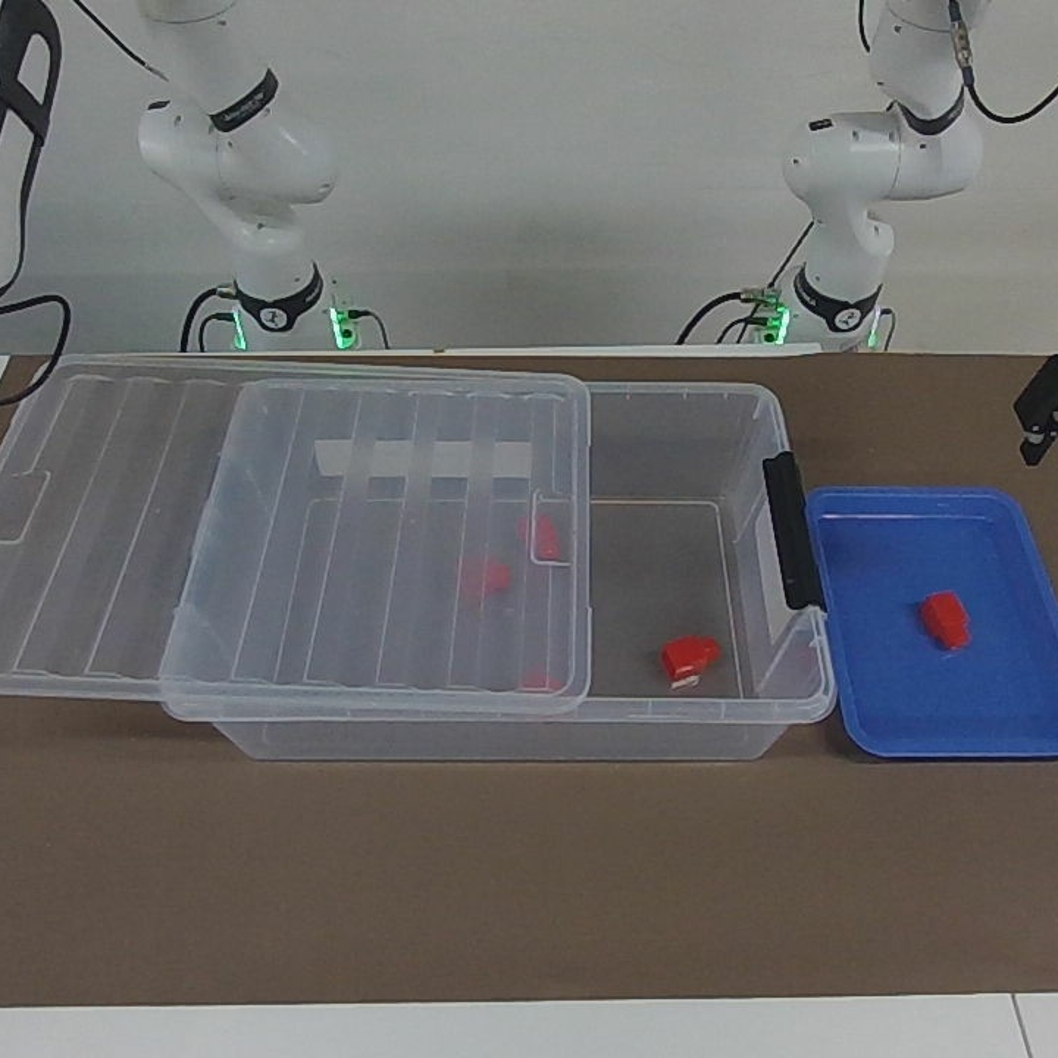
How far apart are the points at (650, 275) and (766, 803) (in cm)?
131.6
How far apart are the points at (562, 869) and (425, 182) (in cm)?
133.4
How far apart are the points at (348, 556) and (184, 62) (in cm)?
60.0
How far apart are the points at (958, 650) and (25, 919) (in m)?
0.95
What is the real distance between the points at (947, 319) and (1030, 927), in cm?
155.0
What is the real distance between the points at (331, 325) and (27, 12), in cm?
67.3
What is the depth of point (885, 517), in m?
1.08
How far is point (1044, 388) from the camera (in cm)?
68.7
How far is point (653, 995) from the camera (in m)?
0.79
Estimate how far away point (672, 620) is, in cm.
100.8
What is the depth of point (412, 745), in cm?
91.6
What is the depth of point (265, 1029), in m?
0.77
